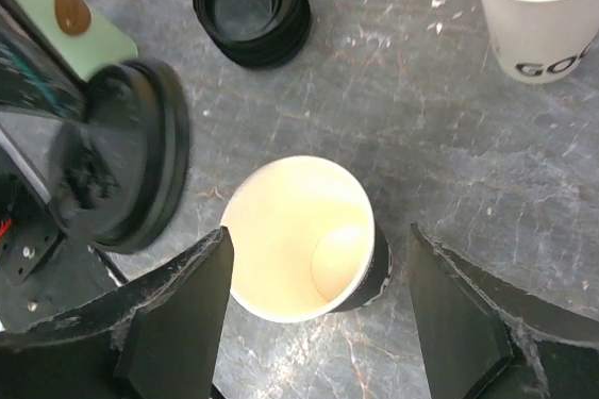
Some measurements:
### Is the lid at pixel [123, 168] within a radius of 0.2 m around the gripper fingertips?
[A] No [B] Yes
[B] Yes

